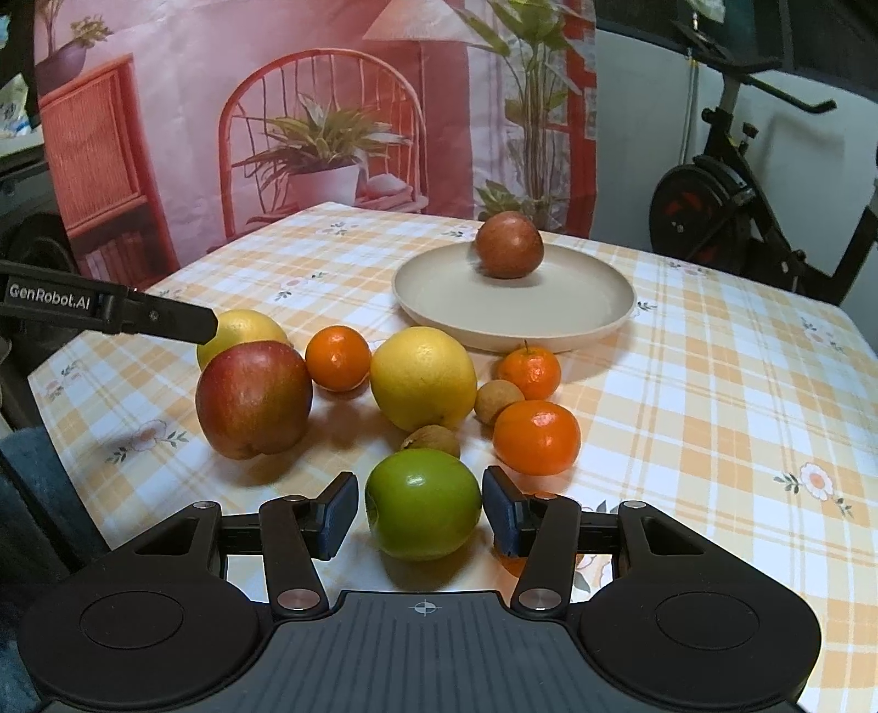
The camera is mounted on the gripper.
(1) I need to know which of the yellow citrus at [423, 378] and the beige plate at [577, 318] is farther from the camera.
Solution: Depth comparison of the yellow citrus at [423, 378] and the beige plate at [577, 318]: the farther is the beige plate.
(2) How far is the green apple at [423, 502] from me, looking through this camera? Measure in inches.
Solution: The distance between the lens and the green apple at [423, 502] is 4.9 in.
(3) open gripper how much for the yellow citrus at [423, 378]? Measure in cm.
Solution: Side to side, the width of the yellow citrus at [423, 378] is about 5.4 cm.
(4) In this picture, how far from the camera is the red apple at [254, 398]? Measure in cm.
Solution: The depth of the red apple at [254, 398] is 18.8 cm.
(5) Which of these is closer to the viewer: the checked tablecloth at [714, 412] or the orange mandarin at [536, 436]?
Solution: Of the orange mandarin at [536, 436] and the checked tablecloth at [714, 412], the one nearer the lens is the orange mandarin.
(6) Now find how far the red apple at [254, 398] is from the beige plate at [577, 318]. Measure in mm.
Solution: The 3D distance between the beige plate at [577, 318] and the red apple at [254, 398] comes to 240 mm.
